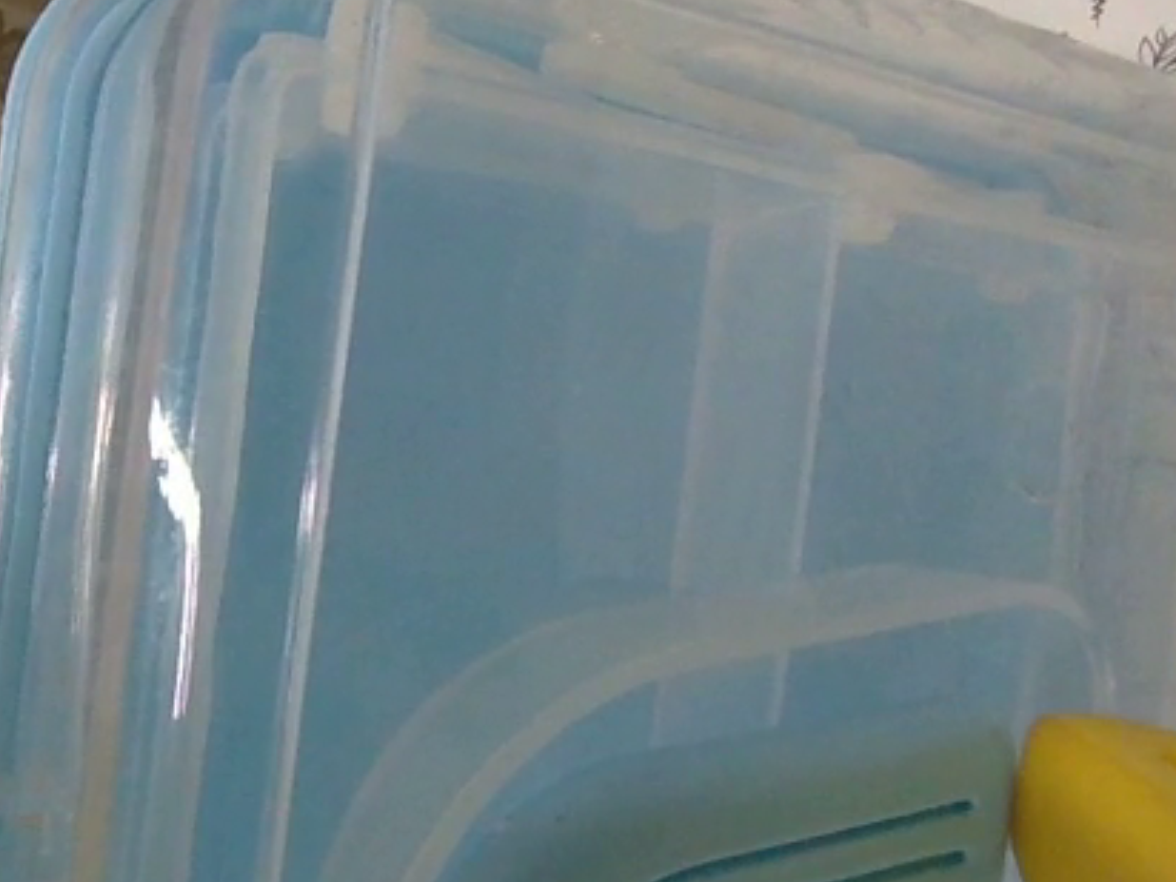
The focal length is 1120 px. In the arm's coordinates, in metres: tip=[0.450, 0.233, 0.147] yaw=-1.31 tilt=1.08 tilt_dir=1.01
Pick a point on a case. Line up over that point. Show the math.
Case: at (466, 332)
Where the gripper would land: (1116, 712)
Offset right in the picture ~ 0.011 m, ignoring height (the point only appears left of the landing spot because of the viewpoint)
Offset up in the picture ~ 0.035 m
Picture right, in the arm's axes = (cos(yaw), sin(yaw)) = (cos(-1.31), sin(-1.31)) = (0.258, -0.966)
Picture up, in the arm's axes = (-sin(yaw), cos(yaw)) = (0.966, 0.258)
Move = offset right * picture right + offset up * picture up = 0.011 * (0.258, -0.966) + 0.035 * (0.966, 0.258) = (0.037, -0.002) m
Goal = tip + move = (0.450, 0.233) + (0.037, -0.002) = (0.487, 0.231) m
Length of the move = sqrt(0.037**2 + (-0.002)**2) = 0.037 m
Already lined up (within 0.02 m)? 0.037 >= 0.02, so no
